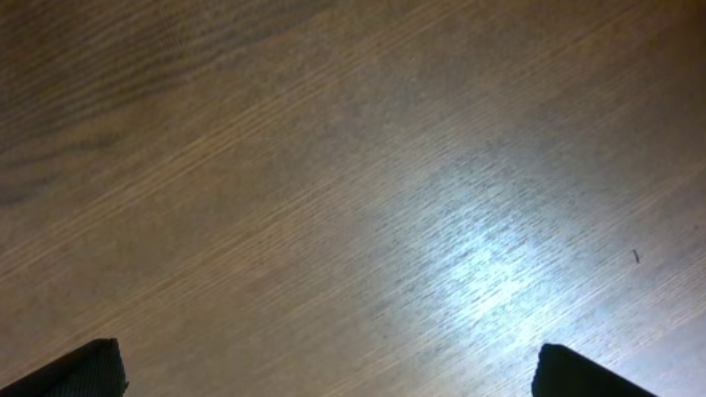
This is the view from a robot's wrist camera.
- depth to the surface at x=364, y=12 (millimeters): 210
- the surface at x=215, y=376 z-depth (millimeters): 240
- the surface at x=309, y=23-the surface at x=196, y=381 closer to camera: surface at x=309, y=23
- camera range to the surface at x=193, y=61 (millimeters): 199
